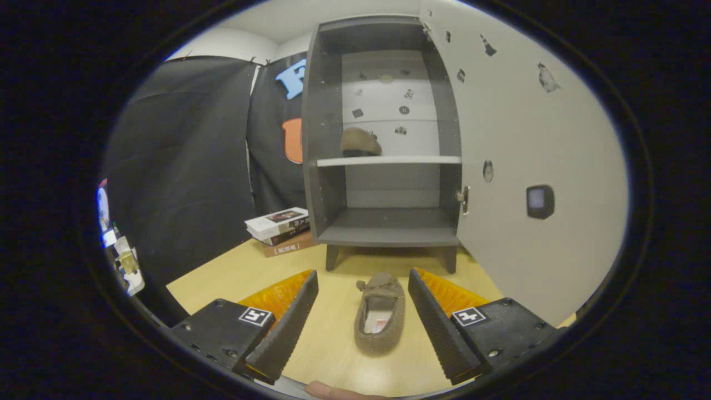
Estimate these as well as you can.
What's the distance to the point at x=268, y=296 from the camera position, in m? Digits only.
0.088

From this vantage point, how far off is the point at x=265, y=307, in m? Digits only.
0.075

How far would I have to move to get from the point at x=285, y=296 to the point at x=268, y=296 in a straight line, in m? Digits only.
0.012

What's the 3D distance the point at x=265, y=307 to the point at x=236, y=308, in m? Digits only.
0.021

The point at x=469, y=314 — depth, in m? Digits only.
0.057

Determine the distance from the point at x=422, y=280 to the point at x=469, y=314. In m, please. Digits only.
0.059

If I'm looking through this camera, how far away is the point at x=236, y=308, in m? Digits only.
0.057

